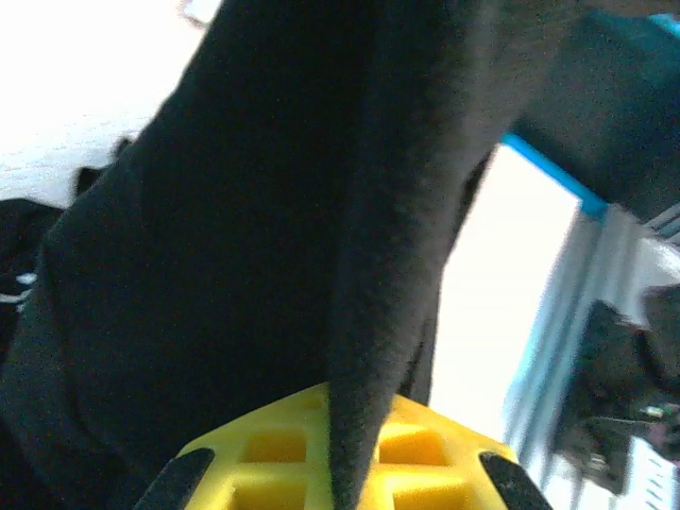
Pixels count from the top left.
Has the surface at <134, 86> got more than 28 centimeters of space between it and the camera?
yes
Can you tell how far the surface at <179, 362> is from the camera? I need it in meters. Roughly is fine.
0.12 meters
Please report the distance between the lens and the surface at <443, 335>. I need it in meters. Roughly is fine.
0.38 meters
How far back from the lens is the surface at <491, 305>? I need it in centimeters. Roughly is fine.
41 centimeters
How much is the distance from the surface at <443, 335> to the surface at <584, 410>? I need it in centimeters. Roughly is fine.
15 centimeters
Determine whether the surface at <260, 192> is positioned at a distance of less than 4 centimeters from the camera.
no
